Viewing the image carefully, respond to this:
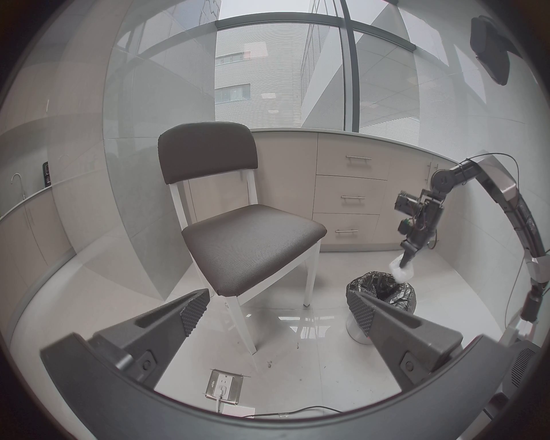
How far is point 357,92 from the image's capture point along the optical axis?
2.822ft

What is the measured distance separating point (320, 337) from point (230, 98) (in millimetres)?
1733

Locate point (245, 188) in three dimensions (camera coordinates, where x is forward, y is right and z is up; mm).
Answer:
(829, -170, 180)

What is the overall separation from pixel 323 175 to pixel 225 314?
863 mm

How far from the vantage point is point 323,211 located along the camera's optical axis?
0.858 m

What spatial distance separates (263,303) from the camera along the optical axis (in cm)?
67.6

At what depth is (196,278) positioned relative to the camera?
82.3 cm

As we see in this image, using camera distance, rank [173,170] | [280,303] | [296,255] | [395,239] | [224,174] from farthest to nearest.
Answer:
1. [395,239]
2. [224,174]
3. [280,303]
4. [173,170]
5. [296,255]

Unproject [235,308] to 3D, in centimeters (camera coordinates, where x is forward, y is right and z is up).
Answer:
(30.5, -9.0, -20.5)

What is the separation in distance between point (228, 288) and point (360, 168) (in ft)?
2.759

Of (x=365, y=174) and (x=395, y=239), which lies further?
(x=395, y=239)

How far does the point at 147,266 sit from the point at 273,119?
1341 millimetres

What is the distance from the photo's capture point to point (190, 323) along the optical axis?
68 mm

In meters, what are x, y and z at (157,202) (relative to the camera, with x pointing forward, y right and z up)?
(0.613, -0.582, 0.084)

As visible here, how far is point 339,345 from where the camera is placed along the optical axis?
464mm

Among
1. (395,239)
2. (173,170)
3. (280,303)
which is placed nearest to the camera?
(173,170)

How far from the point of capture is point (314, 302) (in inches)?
26.74

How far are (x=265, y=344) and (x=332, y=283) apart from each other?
19.24 inches

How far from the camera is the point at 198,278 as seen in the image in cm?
81.9

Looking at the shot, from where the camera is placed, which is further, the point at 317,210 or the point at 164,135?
the point at 317,210

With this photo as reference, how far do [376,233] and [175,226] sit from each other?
1289mm

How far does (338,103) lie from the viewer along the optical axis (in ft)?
3.249

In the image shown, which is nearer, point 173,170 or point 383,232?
point 173,170
